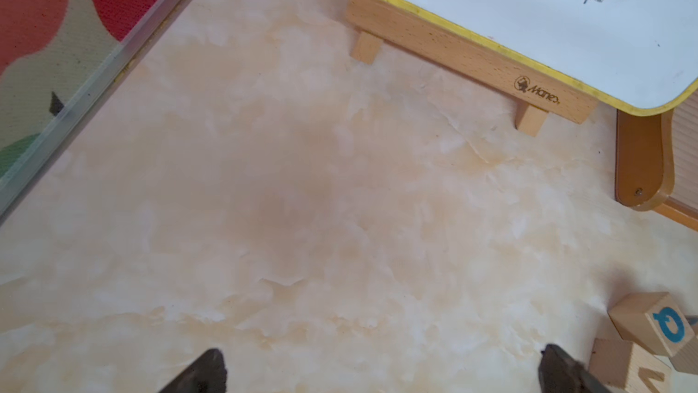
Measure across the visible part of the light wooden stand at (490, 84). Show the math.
Physical size ≈ 18.5 cm
Edge pixels: (347, 20), (577, 123)
Size in the image = √((577 − 347)² + (123 − 20)²) = 252 px
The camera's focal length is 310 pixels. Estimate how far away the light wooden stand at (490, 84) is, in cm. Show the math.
Depth = focal length × physical size / size in the image = 310 × 18.5 / 252 = 22.8 cm
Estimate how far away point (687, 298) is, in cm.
25.9
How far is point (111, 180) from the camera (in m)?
0.195
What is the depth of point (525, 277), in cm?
23.4
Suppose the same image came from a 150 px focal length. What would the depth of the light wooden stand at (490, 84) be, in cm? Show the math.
Depth = focal length × physical size / size in the image = 150 × 18.5 / 252 = 11.0 cm
